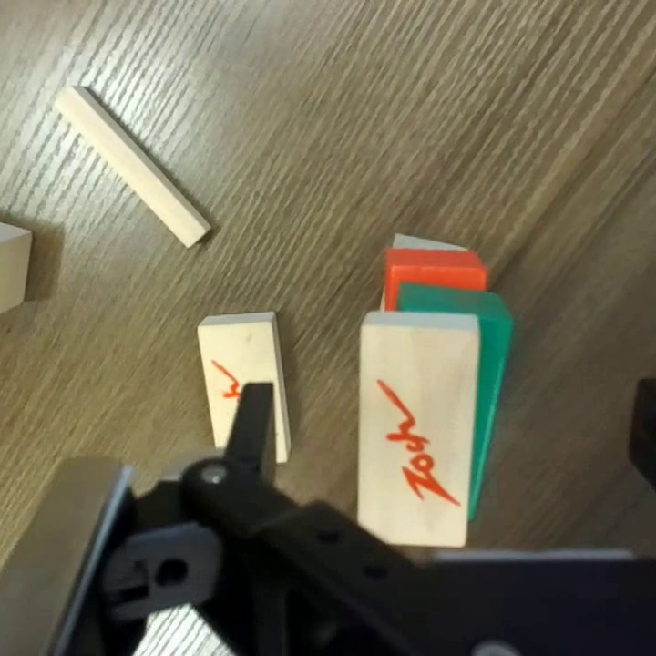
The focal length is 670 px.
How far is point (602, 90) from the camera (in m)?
0.232
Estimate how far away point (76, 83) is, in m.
0.243
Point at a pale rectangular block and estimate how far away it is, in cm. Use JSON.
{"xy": [418, 347], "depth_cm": 17.0}
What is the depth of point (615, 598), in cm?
8.9
